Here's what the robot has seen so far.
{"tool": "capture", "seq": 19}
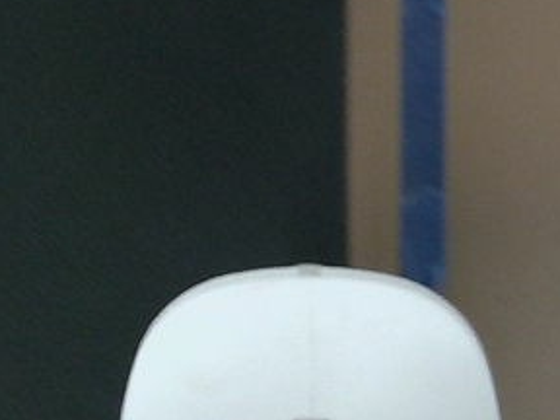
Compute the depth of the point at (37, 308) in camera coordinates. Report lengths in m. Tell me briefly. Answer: 0.188 m.
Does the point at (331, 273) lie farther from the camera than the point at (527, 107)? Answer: no
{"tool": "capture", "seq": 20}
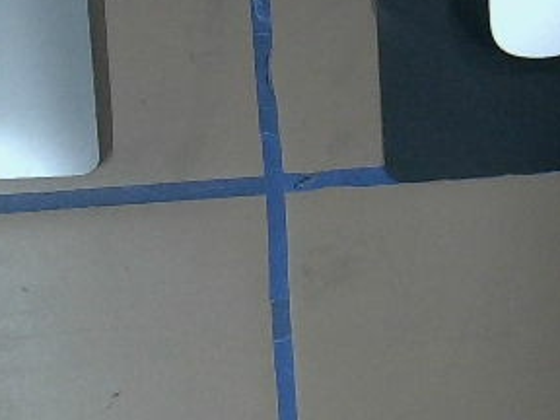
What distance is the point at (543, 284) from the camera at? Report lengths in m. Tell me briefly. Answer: Estimated at 0.491 m.
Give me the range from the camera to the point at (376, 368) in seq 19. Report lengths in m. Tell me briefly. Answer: I'd say 0.129 m.
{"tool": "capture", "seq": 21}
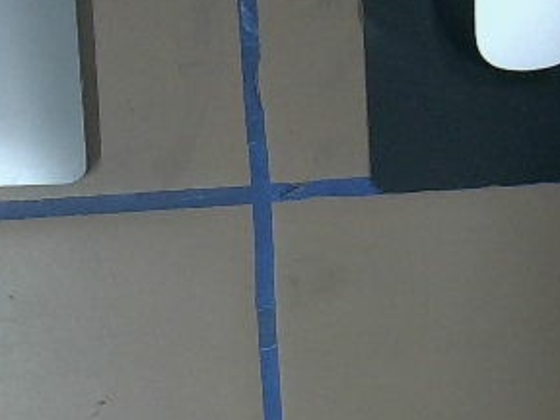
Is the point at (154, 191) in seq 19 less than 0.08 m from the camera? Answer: no
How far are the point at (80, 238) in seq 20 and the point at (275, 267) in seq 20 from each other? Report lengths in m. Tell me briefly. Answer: Best guess: 0.105 m.
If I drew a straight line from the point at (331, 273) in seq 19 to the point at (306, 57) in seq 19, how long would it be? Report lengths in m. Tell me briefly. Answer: About 0.072 m apart.
